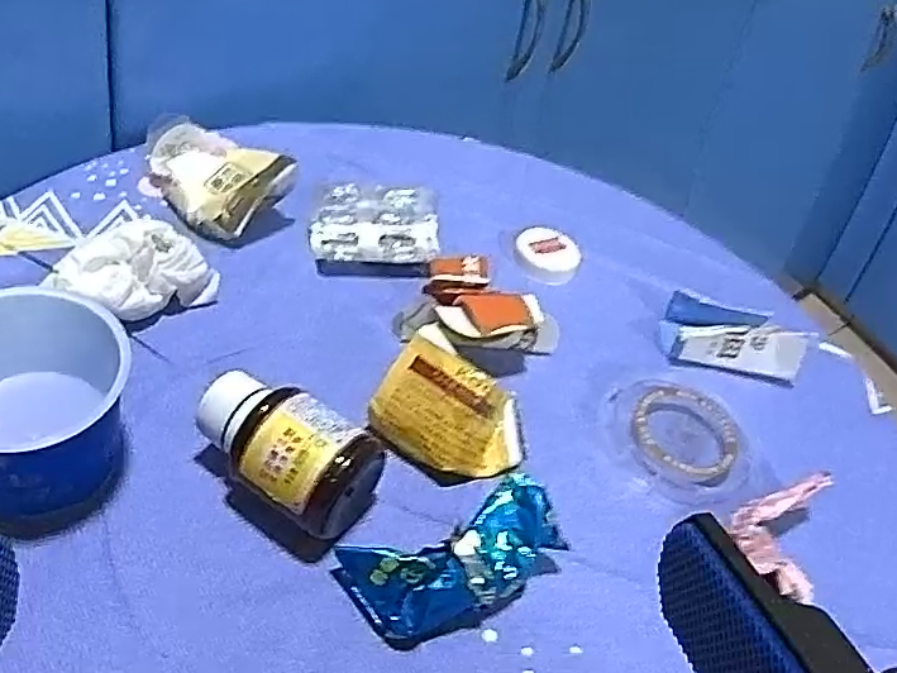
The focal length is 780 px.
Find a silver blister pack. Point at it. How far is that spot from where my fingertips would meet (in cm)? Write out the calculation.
Where the fingertips would meet: pixel (336, 522), depth ≈ 13.1 cm
Silver blister pack: pixel (375, 229), depth ≈ 44.2 cm
Ahead = object depth - fingertip depth = 44.2 - 13.1 = 31.1 cm
Right of the fingertips ≈ 2.2 cm
Down from the fingertips ≈ -8.6 cm
Straight-line distance = sqrt(ahead^2 + right^2 + down^2) = sqrt(31.1^2 + 2.2^2 + (-8.6)^2) = 32.3 cm
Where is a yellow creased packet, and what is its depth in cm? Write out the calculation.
Position in the image: (448, 410)
Edge pixels: (408, 462), (489, 374)
Size in pixels = sqrt((489 - 408)^2 + (462 - 374)^2) = 120 px
True size ≈ 5.0 cm
Depth = focal length * true size / size in pixels = 780 * 5.0 / 120 = 32.5 cm
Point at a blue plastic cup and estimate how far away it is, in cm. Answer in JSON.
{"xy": [24, 410], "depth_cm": 30.9}
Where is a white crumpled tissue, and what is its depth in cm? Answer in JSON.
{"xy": [138, 271], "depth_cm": 35.7}
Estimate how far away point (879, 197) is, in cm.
130.5
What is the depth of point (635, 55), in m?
0.72
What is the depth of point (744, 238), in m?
1.10
